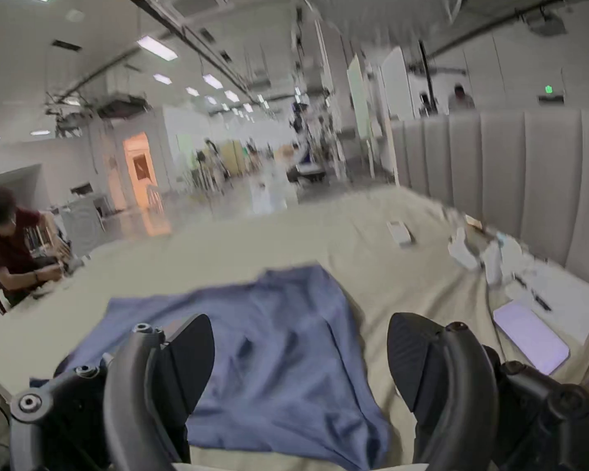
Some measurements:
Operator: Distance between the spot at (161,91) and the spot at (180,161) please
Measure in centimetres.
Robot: I'd say 250.9 cm.
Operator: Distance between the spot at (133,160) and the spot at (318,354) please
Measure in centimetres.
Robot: I'd say 820.7 cm.
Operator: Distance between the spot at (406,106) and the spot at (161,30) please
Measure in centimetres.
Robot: I'd say 510.2 cm.
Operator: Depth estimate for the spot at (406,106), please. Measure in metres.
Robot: It's roughly 2.341 m from the lens.
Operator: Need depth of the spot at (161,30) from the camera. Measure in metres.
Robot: Its depth is about 3.109 m.
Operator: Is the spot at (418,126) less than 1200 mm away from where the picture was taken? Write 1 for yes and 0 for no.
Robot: 1
